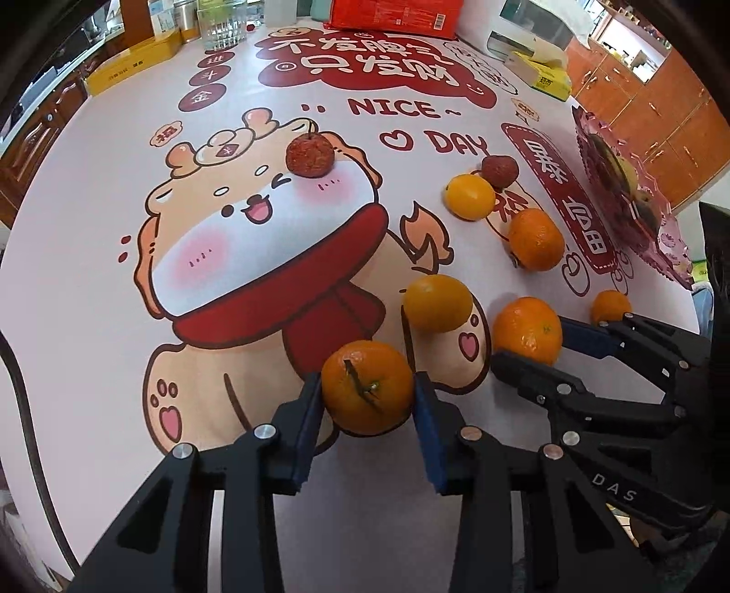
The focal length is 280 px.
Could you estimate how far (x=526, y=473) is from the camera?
60mm

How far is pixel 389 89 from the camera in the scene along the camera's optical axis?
234 mm

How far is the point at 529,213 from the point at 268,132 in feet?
0.68

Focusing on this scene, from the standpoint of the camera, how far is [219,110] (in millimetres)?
191

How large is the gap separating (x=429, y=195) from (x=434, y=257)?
2.06 inches

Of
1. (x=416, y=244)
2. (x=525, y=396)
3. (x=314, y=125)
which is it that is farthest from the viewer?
(x=314, y=125)

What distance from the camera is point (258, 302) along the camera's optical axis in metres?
0.14

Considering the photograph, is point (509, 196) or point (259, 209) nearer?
point (259, 209)

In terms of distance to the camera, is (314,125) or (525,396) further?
(314,125)

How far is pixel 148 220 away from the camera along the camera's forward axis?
14.7cm

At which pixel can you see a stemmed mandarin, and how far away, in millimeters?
(367, 387), 98 millimeters

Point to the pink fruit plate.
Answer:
[657, 249]

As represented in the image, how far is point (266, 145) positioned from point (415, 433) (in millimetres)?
221

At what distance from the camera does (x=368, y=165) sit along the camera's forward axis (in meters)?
0.19

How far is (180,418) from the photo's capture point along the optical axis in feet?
0.38

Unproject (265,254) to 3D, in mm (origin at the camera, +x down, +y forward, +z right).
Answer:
(-31, 153, -56)

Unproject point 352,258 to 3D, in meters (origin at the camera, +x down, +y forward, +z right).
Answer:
(-0.029, 0.160, -0.006)

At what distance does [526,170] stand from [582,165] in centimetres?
17.3

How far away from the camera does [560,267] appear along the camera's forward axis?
191mm
